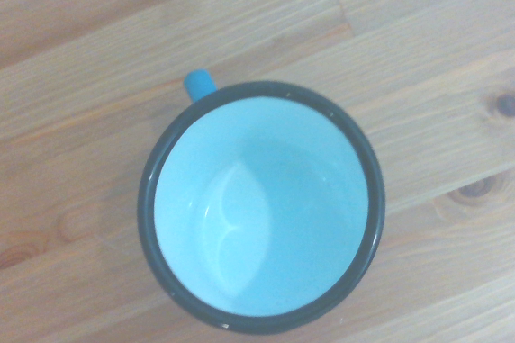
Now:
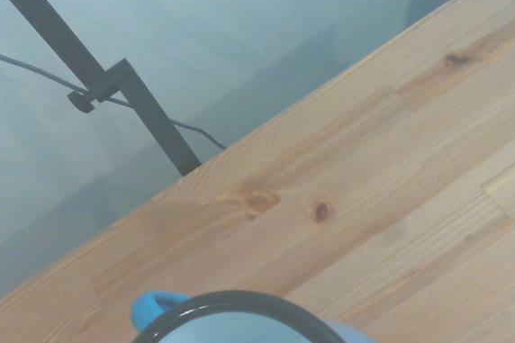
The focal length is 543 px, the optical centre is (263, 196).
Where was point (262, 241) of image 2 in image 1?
out of view
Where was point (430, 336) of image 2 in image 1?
hidden
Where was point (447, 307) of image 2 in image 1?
hidden
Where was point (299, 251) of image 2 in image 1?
[31, 9]
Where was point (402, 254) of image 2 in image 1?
[180, 45]
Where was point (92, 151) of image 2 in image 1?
out of view
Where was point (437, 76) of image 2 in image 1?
out of view
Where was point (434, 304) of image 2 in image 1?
hidden
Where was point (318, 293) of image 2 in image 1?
[41, 79]
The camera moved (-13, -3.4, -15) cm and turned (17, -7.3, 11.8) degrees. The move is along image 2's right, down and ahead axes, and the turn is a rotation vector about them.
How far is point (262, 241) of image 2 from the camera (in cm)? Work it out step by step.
Same point in image 1: out of view, so can't triangulate
Depth ≈ 50.2 cm
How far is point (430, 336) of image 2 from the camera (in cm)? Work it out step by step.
Same point in image 1: hidden, so can't triangulate
Depth ≈ 42.9 cm
